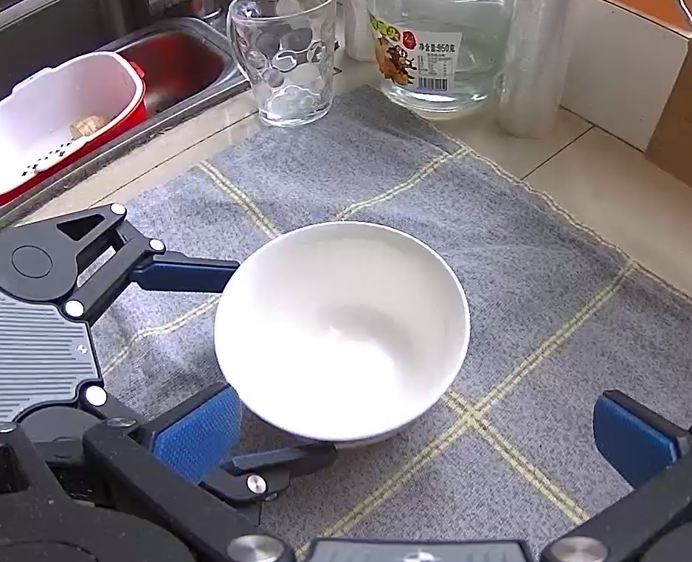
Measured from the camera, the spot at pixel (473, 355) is 11.0 in away.
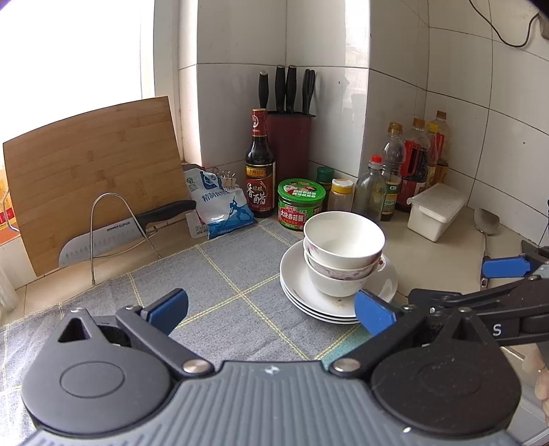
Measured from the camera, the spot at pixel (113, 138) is 15.1 in away.
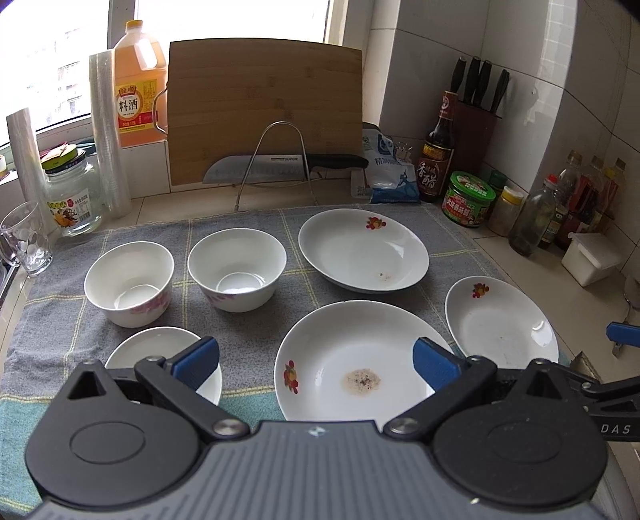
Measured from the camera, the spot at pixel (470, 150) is 21.8 in away.
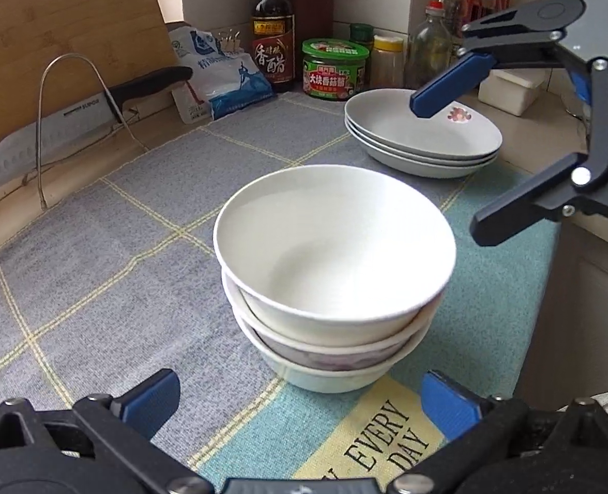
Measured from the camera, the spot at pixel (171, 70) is 17.3 in away.
